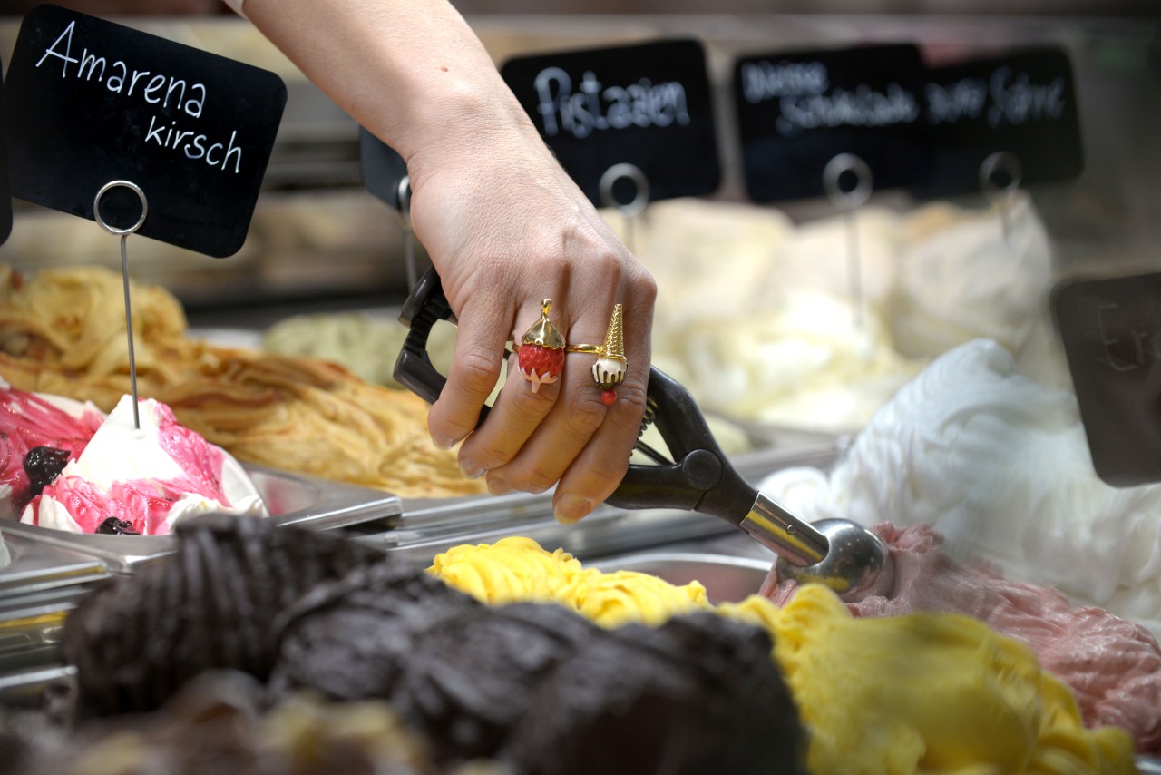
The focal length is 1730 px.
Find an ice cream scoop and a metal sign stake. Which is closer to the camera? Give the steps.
Ice cream scoop: at (684, 471), depth ≈ 60.0 cm
Metal sign stake: at (125, 269), depth ≈ 66.6 cm
Compare the depths: 60.0 < 66.6
Closer to the camera: ice cream scoop
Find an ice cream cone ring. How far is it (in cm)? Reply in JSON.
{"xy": [608, 357], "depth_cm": 58.2}
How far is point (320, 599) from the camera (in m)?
0.45
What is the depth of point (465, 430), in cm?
59.9
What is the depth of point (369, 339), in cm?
89.8
